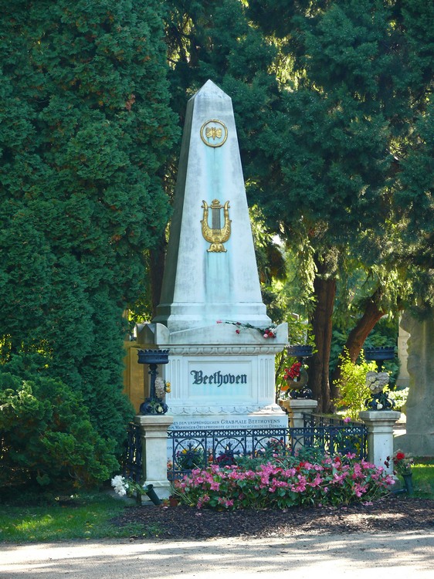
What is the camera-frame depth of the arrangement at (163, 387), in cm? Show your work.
Opposite edges: (161, 377), (161, 398)
True span parallel to the image plane: about 20.5 cm
Span in the image = 398 - 377 = 21 px
Focal length: about 1900 px
Distance from the camera = focal length * true span / span in the image = 1900 * 20.5 / 21 = 1854.8 cm
